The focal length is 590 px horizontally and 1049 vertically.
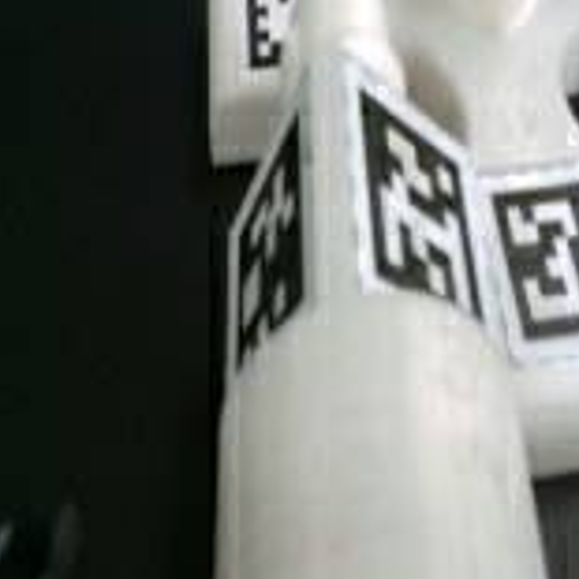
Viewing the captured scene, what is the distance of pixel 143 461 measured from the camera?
4.29 inches

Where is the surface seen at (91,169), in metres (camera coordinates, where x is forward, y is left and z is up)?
(0.135, 0.045, 0.015)

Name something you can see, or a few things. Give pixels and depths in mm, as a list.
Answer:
- leg [367, 446]: 65 mm

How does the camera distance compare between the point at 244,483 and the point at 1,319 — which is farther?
the point at 1,319

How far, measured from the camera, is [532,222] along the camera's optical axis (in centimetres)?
11.0

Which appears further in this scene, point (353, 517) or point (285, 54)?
point (285, 54)

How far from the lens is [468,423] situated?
0.227 ft

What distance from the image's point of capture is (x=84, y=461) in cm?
10.9

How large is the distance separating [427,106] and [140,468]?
2.89 inches

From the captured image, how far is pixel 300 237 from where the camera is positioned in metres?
0.08

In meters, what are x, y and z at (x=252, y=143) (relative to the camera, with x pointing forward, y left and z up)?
(0.129, 0.008, 0.018)

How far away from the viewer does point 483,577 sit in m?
0.06

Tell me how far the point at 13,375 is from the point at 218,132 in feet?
0.16

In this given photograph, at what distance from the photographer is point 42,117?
0.462 ft

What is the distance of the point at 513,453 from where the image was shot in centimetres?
7.3

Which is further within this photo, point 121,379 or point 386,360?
point 121,379

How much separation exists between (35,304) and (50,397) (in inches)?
0.55

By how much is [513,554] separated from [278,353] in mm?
30
